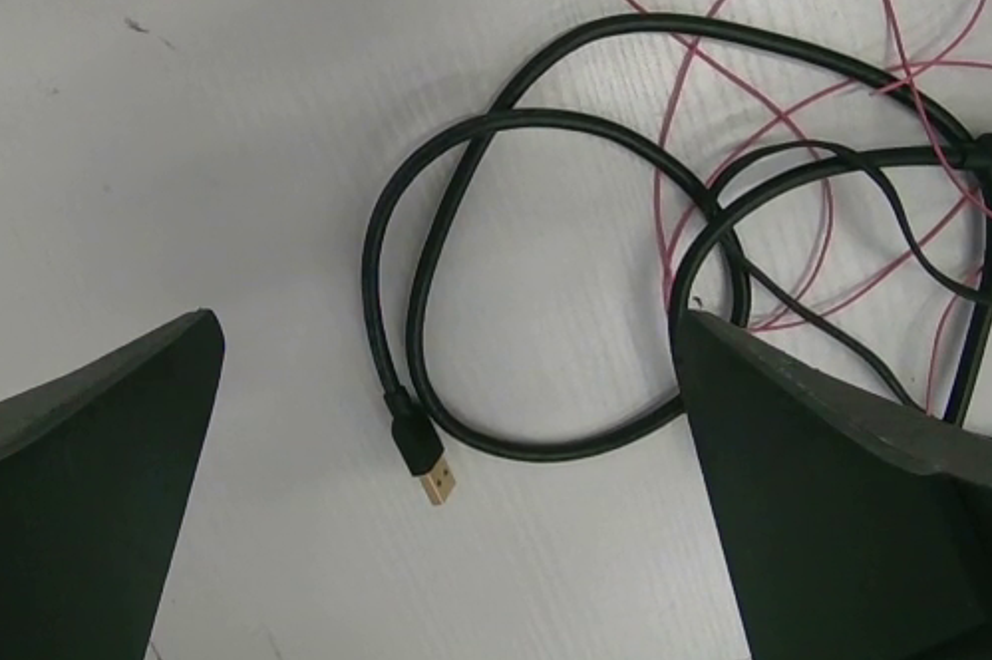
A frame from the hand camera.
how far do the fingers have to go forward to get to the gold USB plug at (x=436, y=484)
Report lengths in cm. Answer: 1.6
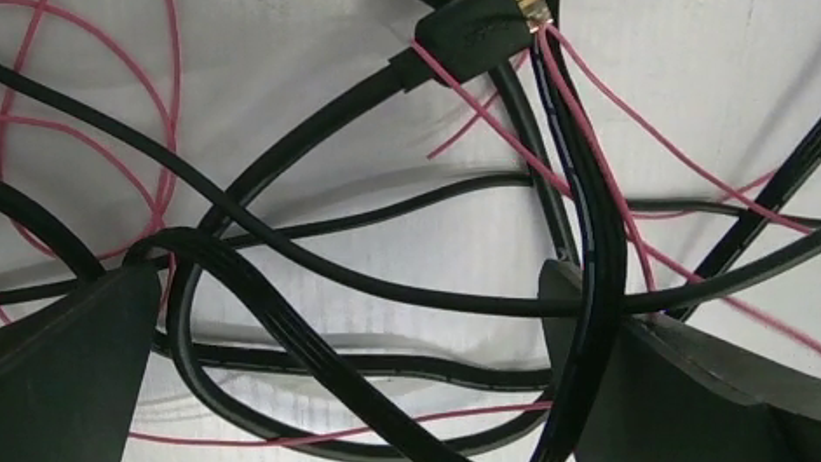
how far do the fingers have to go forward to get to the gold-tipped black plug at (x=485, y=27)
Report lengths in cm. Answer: 2.6
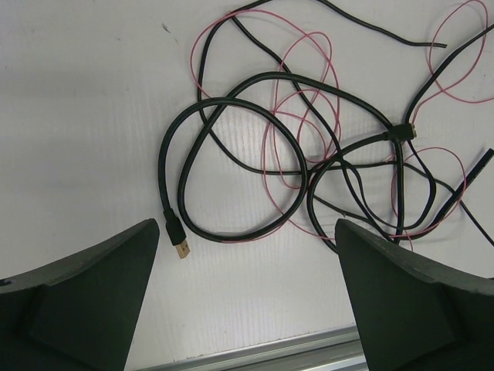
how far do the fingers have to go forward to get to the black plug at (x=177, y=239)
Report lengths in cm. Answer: 3.6
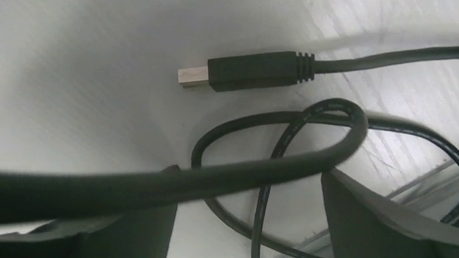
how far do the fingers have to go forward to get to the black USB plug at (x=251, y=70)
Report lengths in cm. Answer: 1.5
